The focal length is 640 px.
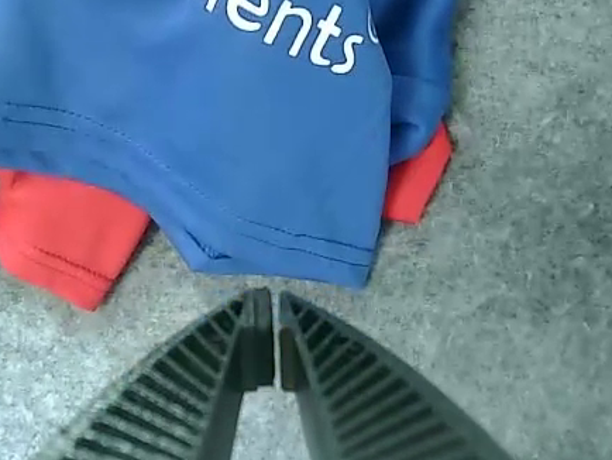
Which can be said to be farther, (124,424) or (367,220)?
(367,220)

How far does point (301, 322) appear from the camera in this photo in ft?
0.402

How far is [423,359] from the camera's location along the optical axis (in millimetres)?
266

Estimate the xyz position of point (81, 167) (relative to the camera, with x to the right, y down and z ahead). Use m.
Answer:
(-0.082, -0.023, 0.232)

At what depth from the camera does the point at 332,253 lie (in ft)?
0.807

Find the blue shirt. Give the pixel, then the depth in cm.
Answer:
(186, 45), 19.5 cm

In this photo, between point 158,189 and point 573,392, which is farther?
point 573,392

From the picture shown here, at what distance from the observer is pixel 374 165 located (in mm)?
227

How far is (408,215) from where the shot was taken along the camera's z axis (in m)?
0.262

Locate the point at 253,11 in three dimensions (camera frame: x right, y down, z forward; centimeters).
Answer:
(-1.6, -6.4, 18.5)

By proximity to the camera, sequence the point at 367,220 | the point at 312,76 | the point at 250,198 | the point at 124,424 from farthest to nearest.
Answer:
the point at 367,220 > the point at 250,198 > the point at 312,76 > the point at 124,424

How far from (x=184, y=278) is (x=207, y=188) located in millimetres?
76

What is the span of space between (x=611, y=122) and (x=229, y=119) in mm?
162

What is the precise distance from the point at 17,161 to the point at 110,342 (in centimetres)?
9.9

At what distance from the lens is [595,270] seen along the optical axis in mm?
259

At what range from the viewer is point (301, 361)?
4.44 inches

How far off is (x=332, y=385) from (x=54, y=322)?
0.729 ft

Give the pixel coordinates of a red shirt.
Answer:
[74,236]

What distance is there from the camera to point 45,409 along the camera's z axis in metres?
0.289
